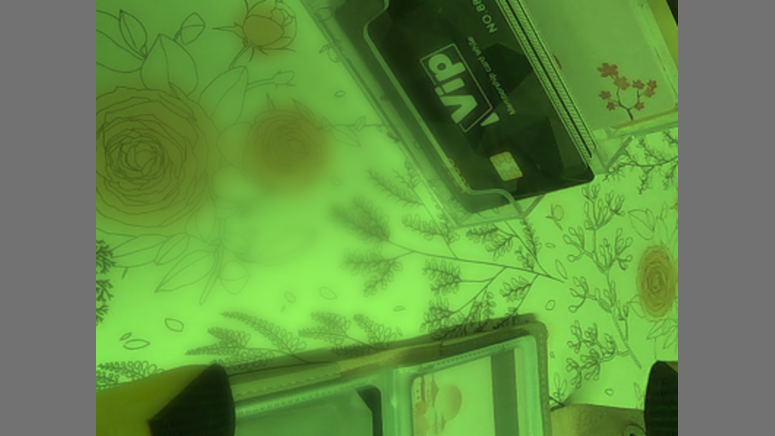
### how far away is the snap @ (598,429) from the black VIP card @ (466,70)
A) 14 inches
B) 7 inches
B)

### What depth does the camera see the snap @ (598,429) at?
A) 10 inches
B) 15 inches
A)

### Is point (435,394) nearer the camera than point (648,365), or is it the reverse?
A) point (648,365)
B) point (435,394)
B)

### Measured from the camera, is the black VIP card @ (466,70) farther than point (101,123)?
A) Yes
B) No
A)

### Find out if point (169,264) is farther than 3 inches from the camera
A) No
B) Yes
B)

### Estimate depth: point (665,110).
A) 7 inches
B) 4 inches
A)

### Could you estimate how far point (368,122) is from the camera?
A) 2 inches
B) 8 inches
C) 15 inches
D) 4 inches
B)

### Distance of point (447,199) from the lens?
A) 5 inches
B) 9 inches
B)

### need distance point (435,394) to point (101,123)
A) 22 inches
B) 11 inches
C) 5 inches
C)

